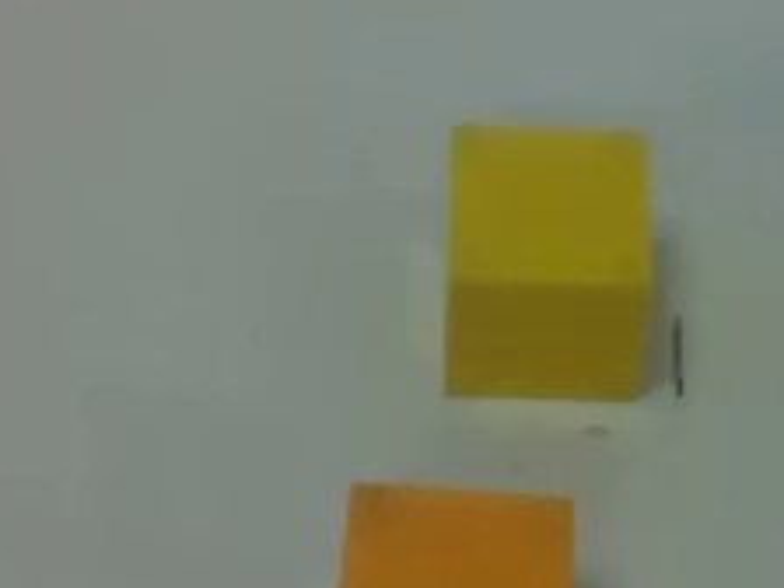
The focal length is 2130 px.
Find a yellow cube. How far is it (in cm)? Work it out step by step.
Position in the image: (547, 201)
Edge pixels: (547, 398), (555, 132)
Size in pixels = √((555 - 547)² + (398 - 132)²) = 266 px
Real size ≈ 5.5 cm
Depth = focal length · real size / size in pixels = 2130 · 5.5 / 266 = 44.0 cm
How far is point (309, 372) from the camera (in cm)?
44.4
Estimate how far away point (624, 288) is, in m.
0.416
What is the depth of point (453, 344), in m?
0.428
